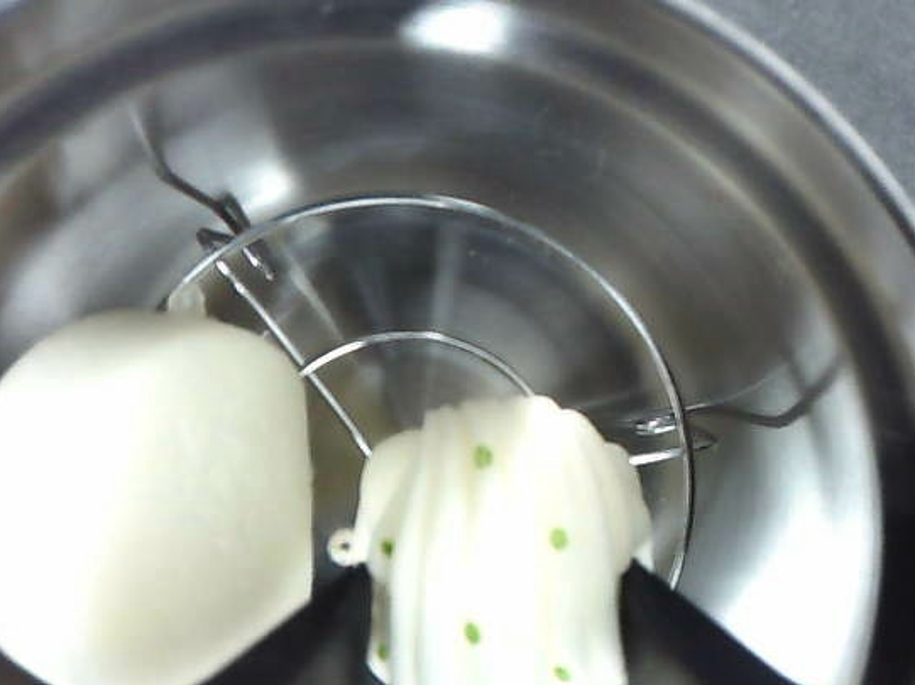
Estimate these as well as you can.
### Which direction and how far sideways to align the fingertips with the smooth bun located at (127, 508)?
2.1 inches left

### Under 1.1 inches from my fingertips to the ridged bun located at (508, 575)? Write 1 for yes and 0 for no.
1

### Tell me whether the smooth bun located at (127, 508) is above or below the gripper axis in the wrist view, and how far.
0.8 inches up

### Tell me how far into the scene the smooth bun located at (127, 508) sits, measured from the camera.
4.2 inches

